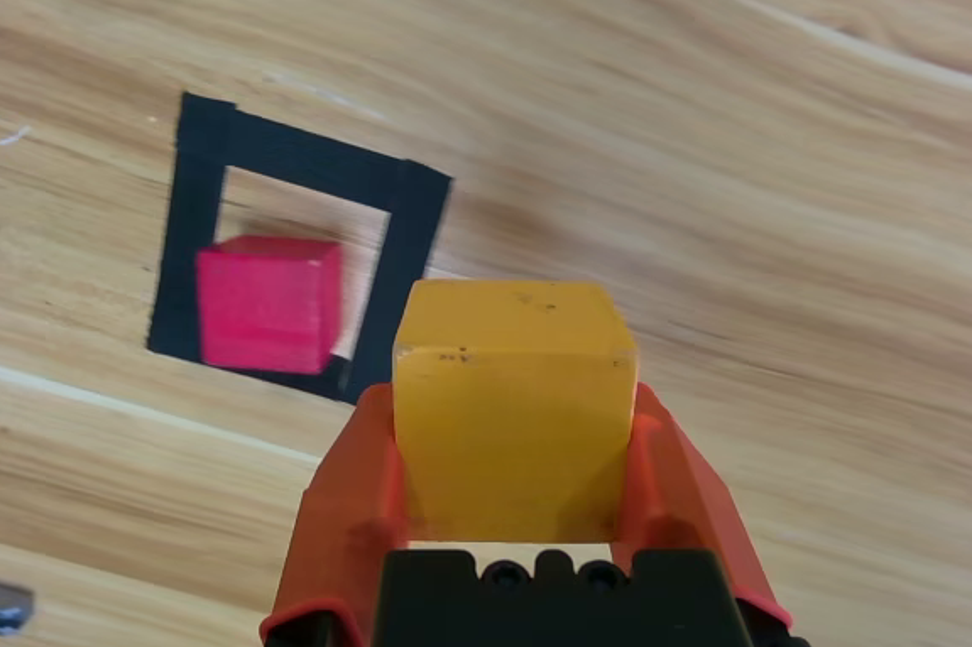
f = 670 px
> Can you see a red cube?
Yes
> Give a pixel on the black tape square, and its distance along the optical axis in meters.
202,171, 0.25 metres
